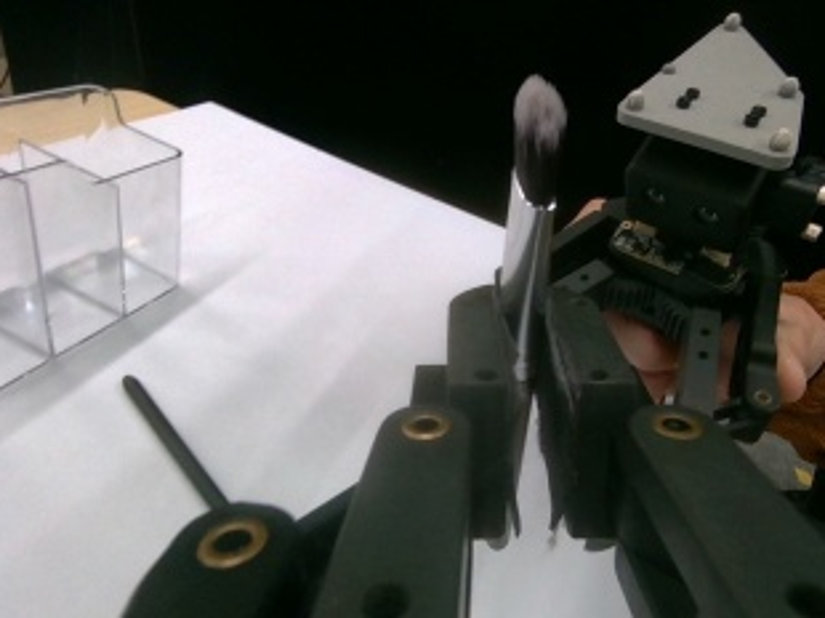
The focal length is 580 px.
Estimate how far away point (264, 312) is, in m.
0.345
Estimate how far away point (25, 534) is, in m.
0.212
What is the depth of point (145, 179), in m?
0.280
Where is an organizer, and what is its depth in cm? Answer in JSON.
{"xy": [41, 187], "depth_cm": 22.9}
